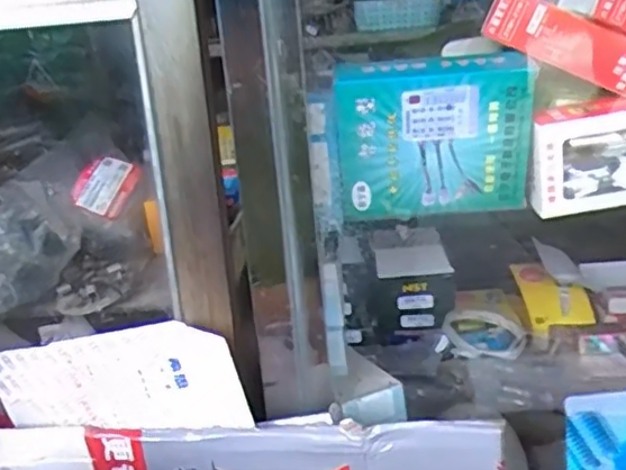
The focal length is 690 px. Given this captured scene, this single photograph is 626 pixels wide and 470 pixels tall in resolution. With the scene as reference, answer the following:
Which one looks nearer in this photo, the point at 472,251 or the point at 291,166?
the point at 291,166

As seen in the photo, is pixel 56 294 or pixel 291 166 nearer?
pixel 291 166

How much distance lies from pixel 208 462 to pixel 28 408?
15.2 centimetres

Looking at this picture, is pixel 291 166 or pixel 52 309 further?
pixel 52 309

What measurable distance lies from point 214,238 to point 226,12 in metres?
0.155

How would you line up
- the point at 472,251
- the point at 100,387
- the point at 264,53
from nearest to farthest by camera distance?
1. the point at 264,53
2. the point at 100,387
3. the point at 472,251

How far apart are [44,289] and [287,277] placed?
0.695ft

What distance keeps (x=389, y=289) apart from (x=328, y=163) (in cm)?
40.7

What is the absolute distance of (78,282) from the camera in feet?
1.813

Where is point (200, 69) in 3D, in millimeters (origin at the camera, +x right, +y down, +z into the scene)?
(-77, -113, 469)

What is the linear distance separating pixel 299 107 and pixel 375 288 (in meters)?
0.436

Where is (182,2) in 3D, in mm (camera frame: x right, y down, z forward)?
(-87, -154, 458)

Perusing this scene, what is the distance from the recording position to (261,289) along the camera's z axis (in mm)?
501

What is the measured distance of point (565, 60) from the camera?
47.9cm

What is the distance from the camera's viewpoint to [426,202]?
520mm

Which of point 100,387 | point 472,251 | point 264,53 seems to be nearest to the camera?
point 264,53

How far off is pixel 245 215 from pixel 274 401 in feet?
0.524

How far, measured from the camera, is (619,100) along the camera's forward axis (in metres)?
0.479

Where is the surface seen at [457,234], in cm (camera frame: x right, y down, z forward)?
(33.0, -0.1, 157.1)

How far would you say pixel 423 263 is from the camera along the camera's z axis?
0.855 metres

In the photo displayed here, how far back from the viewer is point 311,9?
1.562 metres

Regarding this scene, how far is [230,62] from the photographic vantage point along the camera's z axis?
0.468 meters

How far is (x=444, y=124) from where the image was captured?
0.487 meters
